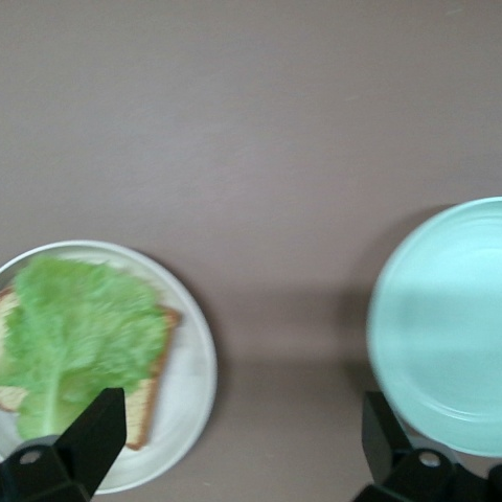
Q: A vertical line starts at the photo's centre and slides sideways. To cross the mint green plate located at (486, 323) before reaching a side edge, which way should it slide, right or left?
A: right
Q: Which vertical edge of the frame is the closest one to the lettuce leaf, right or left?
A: left
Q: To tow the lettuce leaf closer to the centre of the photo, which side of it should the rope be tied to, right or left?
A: right
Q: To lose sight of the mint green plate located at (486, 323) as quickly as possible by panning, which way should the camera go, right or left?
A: left
